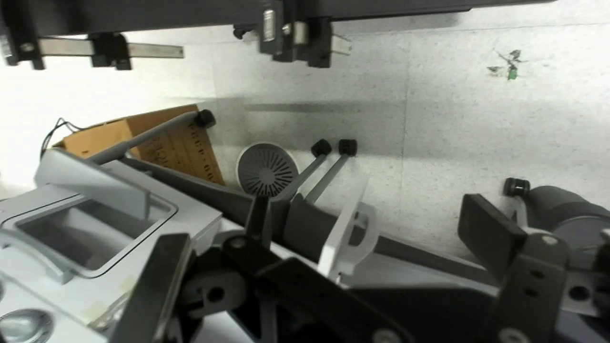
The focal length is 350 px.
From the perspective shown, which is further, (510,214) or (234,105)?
(234,105)

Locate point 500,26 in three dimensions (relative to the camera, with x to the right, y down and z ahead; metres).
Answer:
(0.495, -0.371, 0.888)

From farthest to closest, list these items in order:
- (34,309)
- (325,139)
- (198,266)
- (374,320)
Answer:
(325,139)
(34,309)
(198,266)
(374,320)

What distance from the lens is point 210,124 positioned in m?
1.227

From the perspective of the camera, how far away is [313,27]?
0.285 meters

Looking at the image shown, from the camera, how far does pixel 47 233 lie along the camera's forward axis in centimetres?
51.9

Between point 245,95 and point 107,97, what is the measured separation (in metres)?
0.612

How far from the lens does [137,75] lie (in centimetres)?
128.8

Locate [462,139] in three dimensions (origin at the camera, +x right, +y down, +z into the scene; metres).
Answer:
(0.448, -0.095, 0.994)

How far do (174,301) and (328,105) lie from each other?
1.034 meters

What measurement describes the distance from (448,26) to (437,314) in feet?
3.279

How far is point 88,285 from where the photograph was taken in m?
0.439

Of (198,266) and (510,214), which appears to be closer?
(198,266)

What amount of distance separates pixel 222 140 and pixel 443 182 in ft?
2.486

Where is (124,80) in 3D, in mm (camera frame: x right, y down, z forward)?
(-680, -347, 1317)

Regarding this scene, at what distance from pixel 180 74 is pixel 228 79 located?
0.192 meters

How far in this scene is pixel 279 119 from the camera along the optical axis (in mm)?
1154

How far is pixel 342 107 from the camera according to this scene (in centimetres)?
107.5

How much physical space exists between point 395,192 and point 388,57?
1.350ft

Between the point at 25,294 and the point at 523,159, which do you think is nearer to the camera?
the point at 25,294

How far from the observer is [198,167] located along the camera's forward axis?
3.848 feet

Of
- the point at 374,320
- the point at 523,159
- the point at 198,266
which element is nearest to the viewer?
the point at 374,320

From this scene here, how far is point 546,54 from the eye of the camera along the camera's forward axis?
0.873 m
